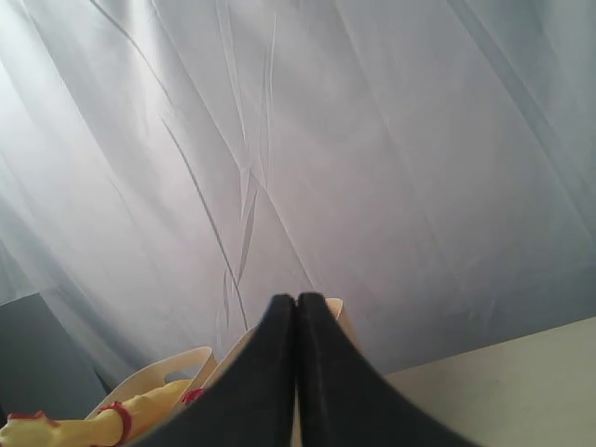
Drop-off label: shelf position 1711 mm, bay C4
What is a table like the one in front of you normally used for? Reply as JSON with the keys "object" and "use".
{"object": "table", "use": "holding things up on a flat surface"}
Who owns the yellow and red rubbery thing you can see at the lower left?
I can't tell from the photo.
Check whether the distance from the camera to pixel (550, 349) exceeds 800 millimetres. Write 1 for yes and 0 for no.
0
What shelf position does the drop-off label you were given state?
1711 mm
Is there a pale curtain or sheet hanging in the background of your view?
Yes, there is.
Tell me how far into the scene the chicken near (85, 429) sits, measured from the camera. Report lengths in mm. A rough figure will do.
504 millimetres
